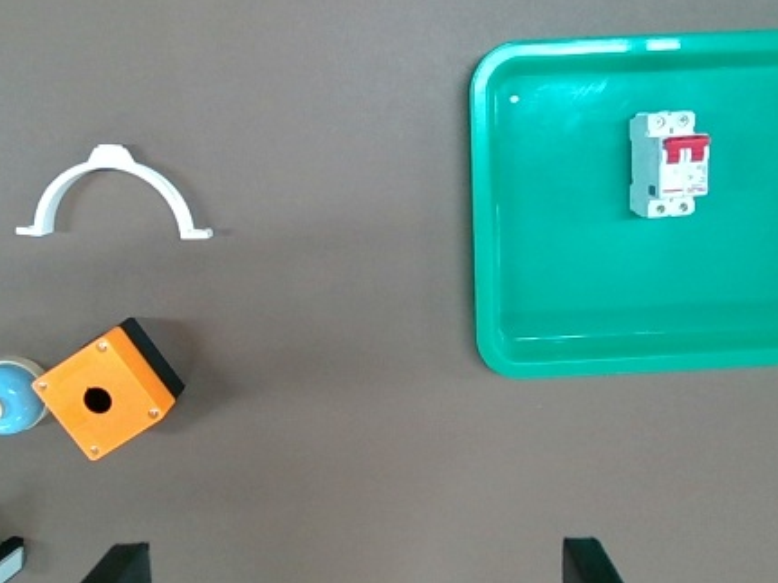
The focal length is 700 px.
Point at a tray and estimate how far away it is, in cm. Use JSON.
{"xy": [769, 277], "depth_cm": 58.6}
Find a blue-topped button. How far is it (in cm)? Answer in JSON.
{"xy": [4, 405], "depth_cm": 55.8}
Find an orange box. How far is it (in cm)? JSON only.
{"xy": [116, 387], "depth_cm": 53.0}
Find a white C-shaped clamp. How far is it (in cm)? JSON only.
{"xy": [107, 156], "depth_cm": 54.0}
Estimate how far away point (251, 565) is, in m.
0.642
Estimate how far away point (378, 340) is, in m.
0.593
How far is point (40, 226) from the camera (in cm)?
54.6
